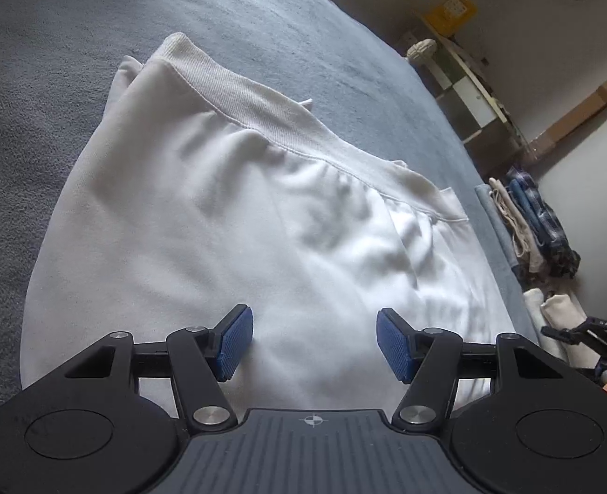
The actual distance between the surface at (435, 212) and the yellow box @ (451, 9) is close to 64.8 in.
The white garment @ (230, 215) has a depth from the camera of 7.8 in.
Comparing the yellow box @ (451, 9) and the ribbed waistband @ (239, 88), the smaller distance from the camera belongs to the ribbed waistband.
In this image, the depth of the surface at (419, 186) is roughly 17.1 in.
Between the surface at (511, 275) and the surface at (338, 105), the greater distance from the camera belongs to the surface at (511, 275).
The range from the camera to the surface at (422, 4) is 58.2 in.
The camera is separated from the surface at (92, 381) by 2.6 in.
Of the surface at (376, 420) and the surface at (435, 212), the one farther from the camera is the surface at (435, 212).
